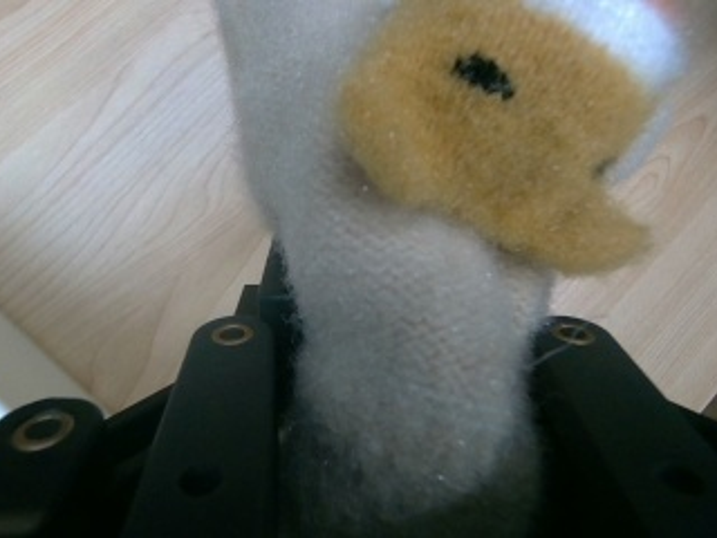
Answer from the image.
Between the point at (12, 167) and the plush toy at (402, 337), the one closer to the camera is the plush toy at (402, 337).
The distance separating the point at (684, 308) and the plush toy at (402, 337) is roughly 29.4cm.
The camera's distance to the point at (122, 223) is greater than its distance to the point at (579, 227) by 16.6cm.
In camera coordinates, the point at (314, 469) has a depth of 7.2cm.
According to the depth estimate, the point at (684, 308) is 29.3cm from the camera.
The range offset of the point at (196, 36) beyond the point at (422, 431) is 18.3cm.
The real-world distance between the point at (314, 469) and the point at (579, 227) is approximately 5.2cm.
